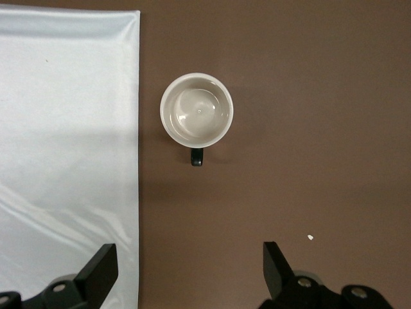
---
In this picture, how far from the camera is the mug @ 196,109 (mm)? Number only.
380
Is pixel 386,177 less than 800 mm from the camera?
yes
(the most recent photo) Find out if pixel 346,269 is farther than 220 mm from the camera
yes
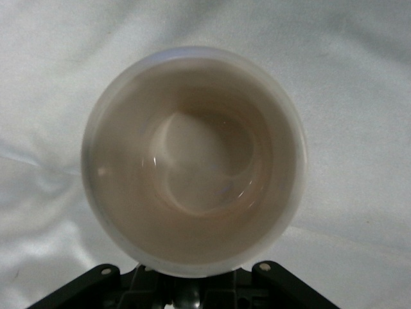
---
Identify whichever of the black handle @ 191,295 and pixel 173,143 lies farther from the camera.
pixel 173,143
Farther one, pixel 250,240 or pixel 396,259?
pixel 396,259
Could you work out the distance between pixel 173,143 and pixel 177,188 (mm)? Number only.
30
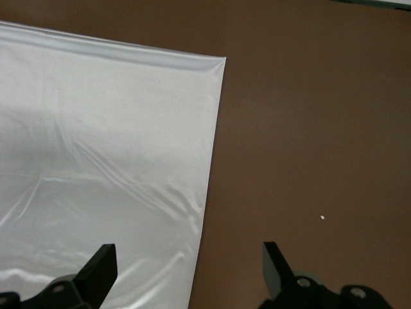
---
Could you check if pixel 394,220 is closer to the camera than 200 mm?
no
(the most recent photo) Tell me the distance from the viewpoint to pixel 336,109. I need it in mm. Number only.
487
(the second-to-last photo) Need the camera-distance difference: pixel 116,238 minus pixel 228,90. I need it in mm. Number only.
-23
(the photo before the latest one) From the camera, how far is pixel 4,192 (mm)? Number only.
254
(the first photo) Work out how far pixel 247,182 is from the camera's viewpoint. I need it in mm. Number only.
421
